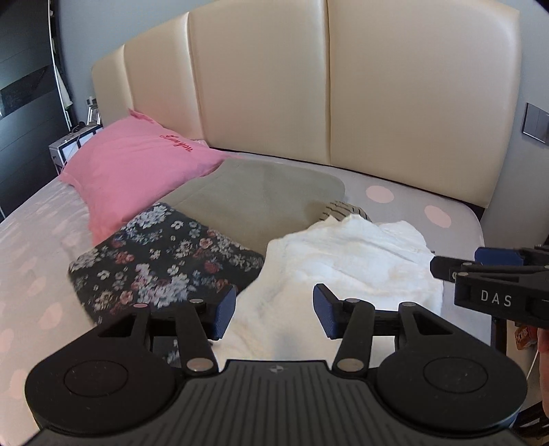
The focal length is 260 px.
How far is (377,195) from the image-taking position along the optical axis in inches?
22.81

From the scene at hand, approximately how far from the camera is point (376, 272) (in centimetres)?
30.1

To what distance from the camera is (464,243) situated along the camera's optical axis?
17.07 inches

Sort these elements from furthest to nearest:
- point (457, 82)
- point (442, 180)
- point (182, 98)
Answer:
point (182, 98), point (442, 180), point (457, 82)

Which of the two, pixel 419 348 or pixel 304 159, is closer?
pixel 419 348

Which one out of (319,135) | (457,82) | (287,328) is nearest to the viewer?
(287,328)

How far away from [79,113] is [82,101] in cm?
18.5

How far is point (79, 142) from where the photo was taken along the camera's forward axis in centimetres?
117.3

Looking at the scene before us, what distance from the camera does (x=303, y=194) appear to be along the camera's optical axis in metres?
0.496

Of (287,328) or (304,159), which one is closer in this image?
(287,328)

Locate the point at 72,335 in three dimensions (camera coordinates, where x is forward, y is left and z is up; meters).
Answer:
(0.325, 0.367, -0.191)

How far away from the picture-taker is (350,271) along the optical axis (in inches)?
12.06

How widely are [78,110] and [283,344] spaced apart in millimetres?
2439

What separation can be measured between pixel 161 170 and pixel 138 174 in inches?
2.64

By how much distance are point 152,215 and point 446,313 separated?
0.510 metres

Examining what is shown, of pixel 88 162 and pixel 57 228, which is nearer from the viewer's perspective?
pixel 57 228

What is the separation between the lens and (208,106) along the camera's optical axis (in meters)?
0.788

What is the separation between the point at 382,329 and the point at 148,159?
69.0 cm

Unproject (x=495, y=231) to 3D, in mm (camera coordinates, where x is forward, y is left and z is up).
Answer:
(580, -682, -6)

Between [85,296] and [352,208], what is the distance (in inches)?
16.79

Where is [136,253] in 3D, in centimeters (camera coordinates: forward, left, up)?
(34.8, 21.3, -3.7)

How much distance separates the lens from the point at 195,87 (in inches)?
30.15

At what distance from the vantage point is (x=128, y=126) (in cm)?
79.8
